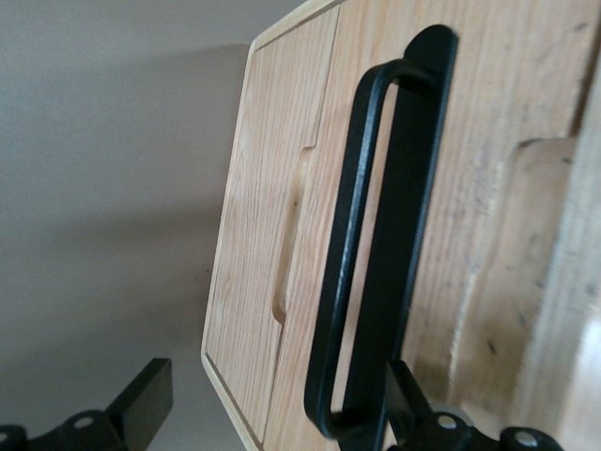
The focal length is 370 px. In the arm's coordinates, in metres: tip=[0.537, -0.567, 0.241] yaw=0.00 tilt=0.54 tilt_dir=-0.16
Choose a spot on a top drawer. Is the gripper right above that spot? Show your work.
Top drawer: pixel (469, 188)
Going straight down, the gripper lands at: (166, 232)
Error right in the picture: about 0.079 m
Error up in the picture: about 0.069 m
Picture right, in the arm's axes = (cos(yaw), sin(yaw)) = (cos(0.00), sin(0.00)) = (1.000, 0.000)
Picture up, in the arm's axes = (-sin(yaw), cos(yaw)) = (0.000, 1.000)
Move = error right * picture right + error up * picture up = 0.079 * (1.000, 0.000) + 0.069 * (0.000, 1.000) = (0.079, 0.069) m
Goal = tip + move = (0.537, -0.567) + (0.079, 0.069) = (0.616, -0.498) m
Length of the move = sqrt(0.079^2 + 0.069^2) = 0.105 m
Lined up (within 0.02 m)? 0.105 >= 0.02, so no
